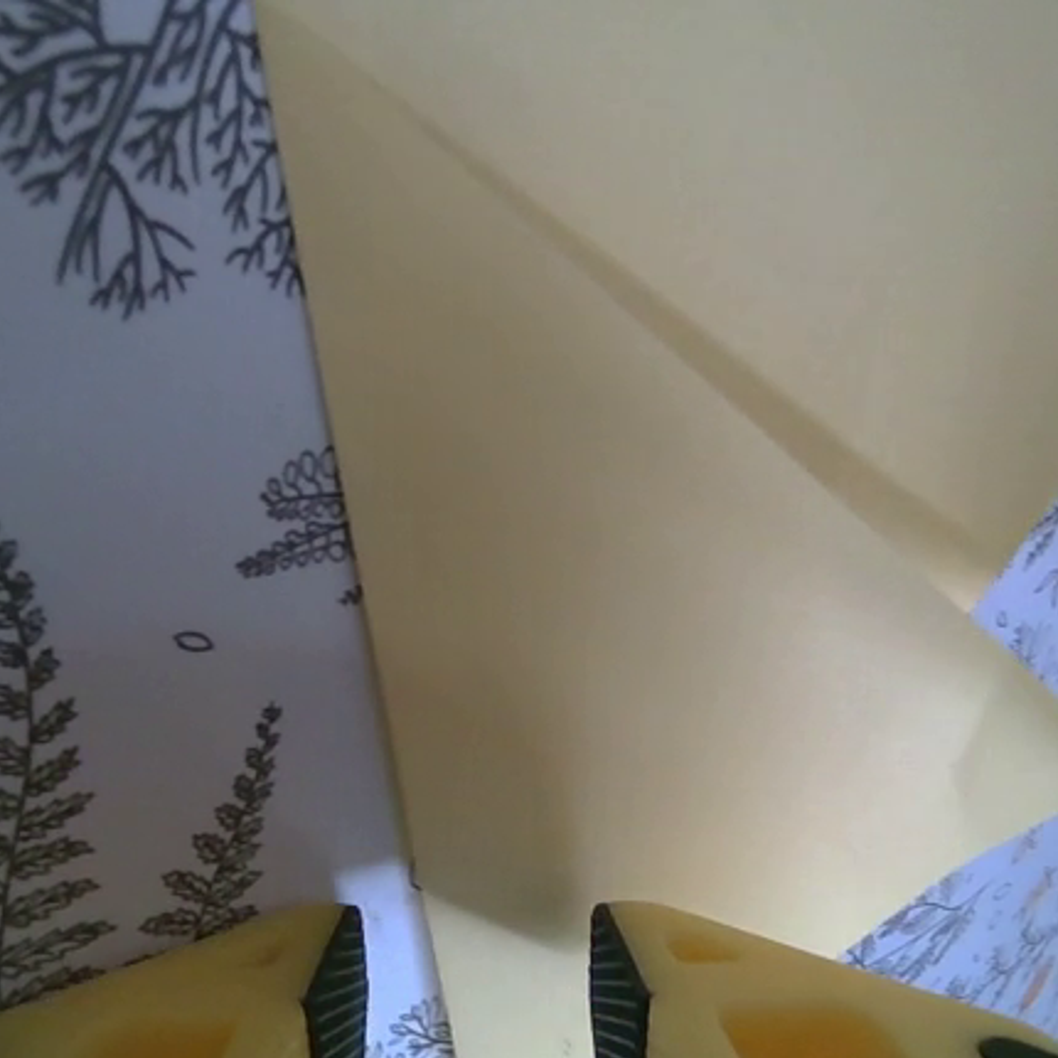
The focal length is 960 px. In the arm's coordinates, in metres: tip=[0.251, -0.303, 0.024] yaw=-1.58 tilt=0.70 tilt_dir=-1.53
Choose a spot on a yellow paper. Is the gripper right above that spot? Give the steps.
Yellow paper: at (936, 222)
Where the gripper would land: (424, 895)
Error right in the image ≈ 0.078 m
Error up in the image ≈ 0.062 m
Image right, in the arm's axes = (cos(yaw), sin(yaw)) = (cos(-1.58), sin(-1.58)) = (-0.009, -1.000)
Image up, in the arm's axes = (-sin(yaw), cos(yaw)) = (1.000, -0.009)
Move = error right · image right + error up · image up = 0.078 · (-0.009, -1.000) + 0.062 · (1.000, -0.009) = (0.061, -0.079) m
New position = tip + move = (0.251, -0.303) + (0.061, -0.079) = (0.312, -0.382) m
Distance to move = √(0.061² + (-0.079)²) = 0.100 m
Lined up (within 0.02 m)? 0.100 ≥ 0.02, so no
